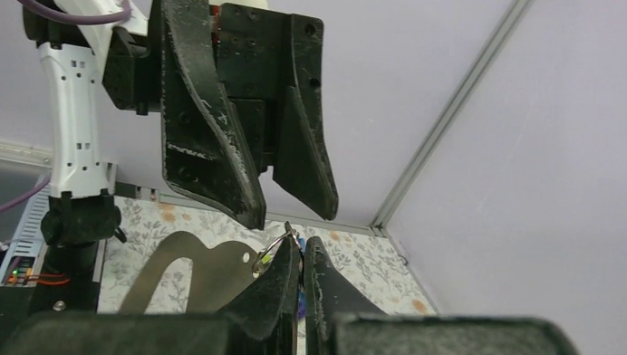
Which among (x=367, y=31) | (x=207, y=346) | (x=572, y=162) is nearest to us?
(x=207, y=346)

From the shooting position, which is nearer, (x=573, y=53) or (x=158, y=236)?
(x=158, y=236)

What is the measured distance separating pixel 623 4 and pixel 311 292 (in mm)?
894

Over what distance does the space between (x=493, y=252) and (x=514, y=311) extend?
12.6cm

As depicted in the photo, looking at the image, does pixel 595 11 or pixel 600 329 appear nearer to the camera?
pixel 600 329

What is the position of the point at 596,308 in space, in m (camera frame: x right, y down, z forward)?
(0.473, 0.219, 0.648)

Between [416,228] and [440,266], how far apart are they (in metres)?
0.130

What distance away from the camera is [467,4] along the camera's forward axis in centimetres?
87.3

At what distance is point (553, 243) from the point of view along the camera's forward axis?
0.732 m

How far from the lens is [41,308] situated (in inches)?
19.93

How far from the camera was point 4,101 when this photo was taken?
27.94 inches

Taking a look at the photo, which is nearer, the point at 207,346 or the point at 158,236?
the point at 207,346

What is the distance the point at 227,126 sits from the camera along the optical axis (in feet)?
0.598

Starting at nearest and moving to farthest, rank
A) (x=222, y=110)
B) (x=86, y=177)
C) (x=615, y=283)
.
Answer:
(x=222, y=110) < (x=86, y=177) < (x=615, y=283)

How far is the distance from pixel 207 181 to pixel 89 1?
30.5cm

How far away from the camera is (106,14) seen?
1.156 feet

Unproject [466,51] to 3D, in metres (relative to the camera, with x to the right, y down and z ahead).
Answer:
(0.358, -0.296, 0.938)

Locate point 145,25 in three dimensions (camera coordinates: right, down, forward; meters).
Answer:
(-0.158, -0.142, 0.369)

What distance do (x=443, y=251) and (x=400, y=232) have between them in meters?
0.166

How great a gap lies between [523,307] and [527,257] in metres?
0.097

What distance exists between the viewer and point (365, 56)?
0.871 m

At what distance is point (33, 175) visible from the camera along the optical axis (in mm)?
715

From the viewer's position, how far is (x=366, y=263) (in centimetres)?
93.9
